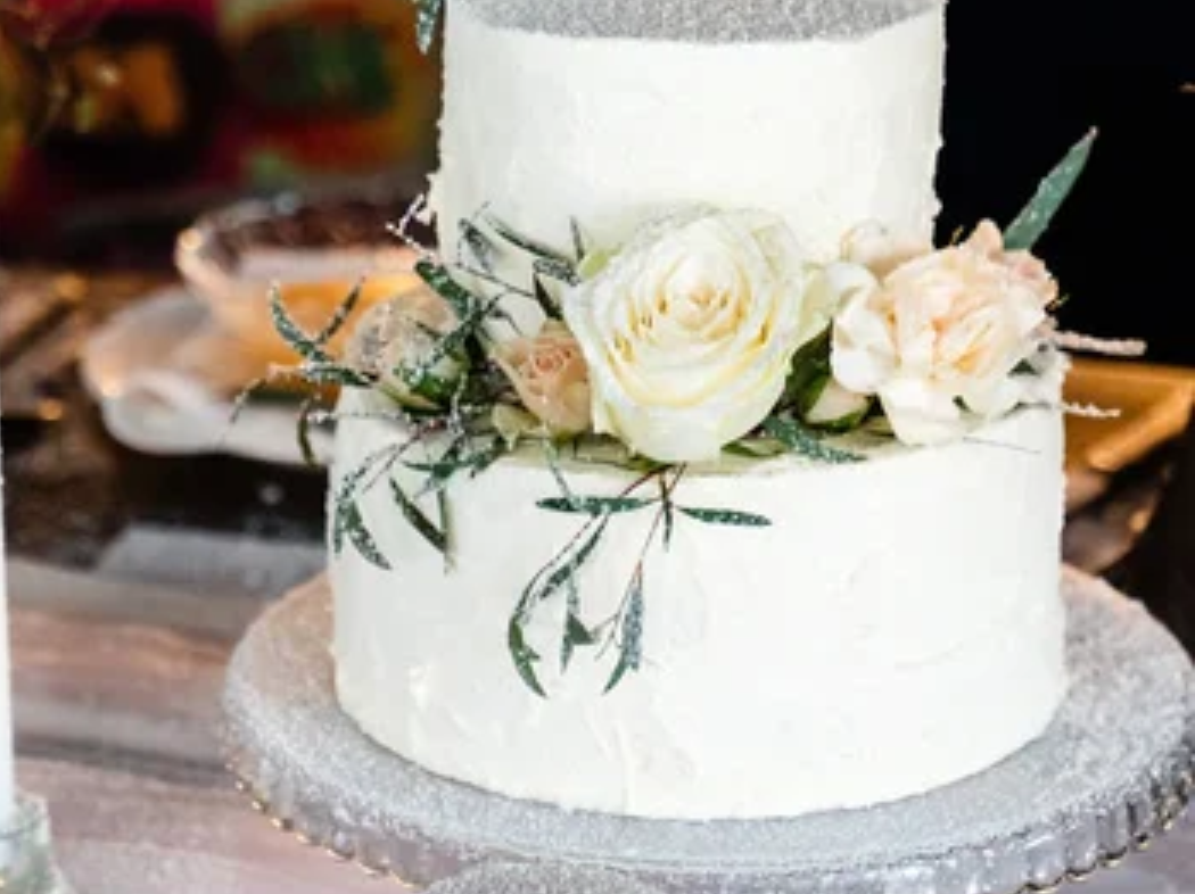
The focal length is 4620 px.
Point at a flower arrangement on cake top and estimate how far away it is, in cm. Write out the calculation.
Pixel: (677, 377)
Edges: (336, 486), (1053, 301)
Span in the image = sqrt((1053 - 336)^2 + (486 - 301)^2) = 740 px
True span ≈ 19.3 cm
Distance from the camera = focal length * true span / span in the image = 4620 * 19.3 / 740 = 120.5 cm
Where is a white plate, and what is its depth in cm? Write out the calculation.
Pixel: (186, 387)
Edges: (93, 332), (322, 458)
Span in the image = sqrt((322 - 93)^2 + (458 - 332)^2) = 261 px
True span ≈ 9.5 cm
Distance from the camera = focal length * true span / span in the image = 4620 * 9.5 / 261 = 168.2 cm
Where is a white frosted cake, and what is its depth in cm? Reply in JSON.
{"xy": [694, 366], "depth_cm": 117.4}
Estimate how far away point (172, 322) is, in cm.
175.9
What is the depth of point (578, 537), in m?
1.22
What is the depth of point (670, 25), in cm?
123.3
